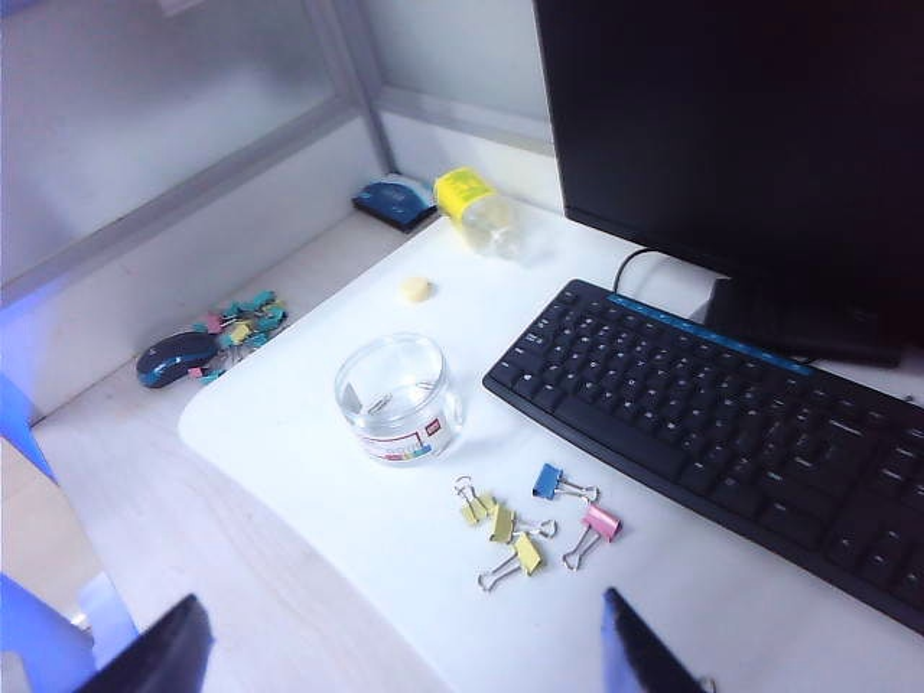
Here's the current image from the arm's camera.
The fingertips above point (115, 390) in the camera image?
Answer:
no
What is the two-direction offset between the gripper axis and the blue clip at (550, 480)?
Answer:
0.065 m to the right and 0.278 m down
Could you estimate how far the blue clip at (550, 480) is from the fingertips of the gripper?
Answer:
about 0.430 m
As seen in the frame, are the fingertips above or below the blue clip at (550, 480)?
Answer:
below
